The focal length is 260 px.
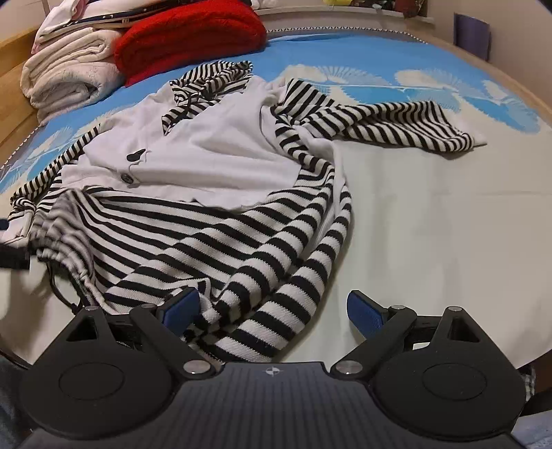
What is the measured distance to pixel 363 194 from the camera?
0.250m

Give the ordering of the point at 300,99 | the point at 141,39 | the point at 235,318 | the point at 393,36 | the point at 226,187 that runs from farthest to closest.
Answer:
the point at 393,36 > the point at 141,39 > the point at 300,99 > the point at 226,187 > the point at 235,318

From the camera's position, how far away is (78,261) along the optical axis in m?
0.203

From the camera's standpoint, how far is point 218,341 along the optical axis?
0.152 m

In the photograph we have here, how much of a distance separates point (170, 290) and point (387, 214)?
206mm

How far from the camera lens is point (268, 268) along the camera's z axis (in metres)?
0.179

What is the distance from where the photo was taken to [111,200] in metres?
0.291

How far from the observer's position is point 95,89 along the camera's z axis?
0.740 m

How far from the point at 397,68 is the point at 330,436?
769 mm

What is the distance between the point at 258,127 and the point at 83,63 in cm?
100.1

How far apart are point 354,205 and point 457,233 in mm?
111

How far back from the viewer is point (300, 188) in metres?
0.255

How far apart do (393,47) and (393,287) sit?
0.979 m

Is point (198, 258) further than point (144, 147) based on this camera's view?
No

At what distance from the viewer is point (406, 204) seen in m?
0.236

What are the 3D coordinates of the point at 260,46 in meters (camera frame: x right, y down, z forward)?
(-0.053, -0.674, 0.766)

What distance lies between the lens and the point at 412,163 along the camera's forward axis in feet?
0.905

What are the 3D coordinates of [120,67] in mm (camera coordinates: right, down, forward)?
(-595, -634, 711)

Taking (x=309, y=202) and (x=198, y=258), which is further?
(x=309, y=202)

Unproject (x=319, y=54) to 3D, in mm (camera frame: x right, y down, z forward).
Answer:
(138, -547, 653)

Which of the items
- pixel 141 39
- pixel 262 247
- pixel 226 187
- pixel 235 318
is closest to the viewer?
pixel 235 318

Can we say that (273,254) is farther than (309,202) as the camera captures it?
No

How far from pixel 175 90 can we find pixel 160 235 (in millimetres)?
409
